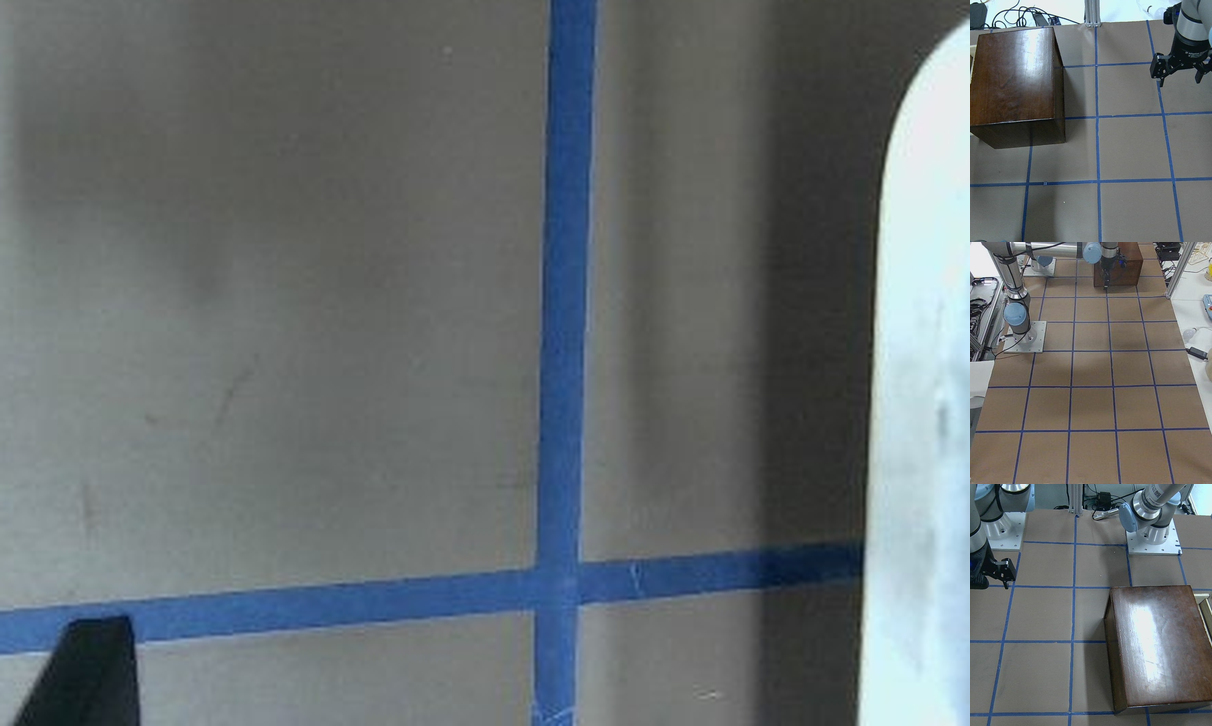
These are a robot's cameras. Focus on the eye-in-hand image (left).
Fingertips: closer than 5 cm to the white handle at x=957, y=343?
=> no
